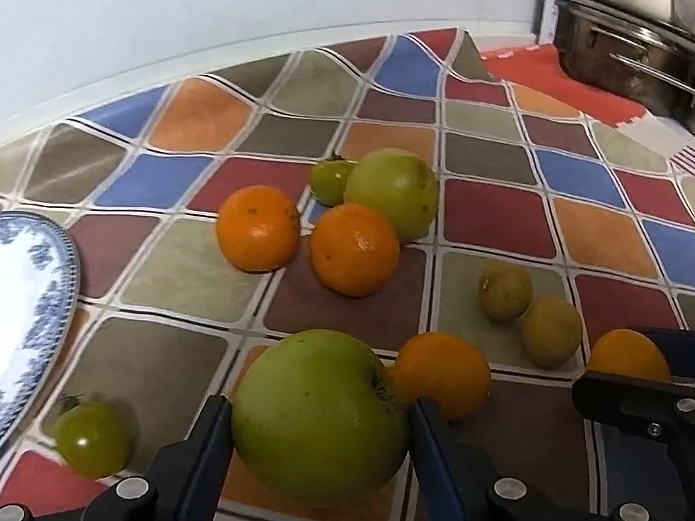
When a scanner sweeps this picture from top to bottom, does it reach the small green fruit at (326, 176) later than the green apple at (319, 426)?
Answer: no
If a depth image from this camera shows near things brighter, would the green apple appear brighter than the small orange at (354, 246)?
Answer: yes
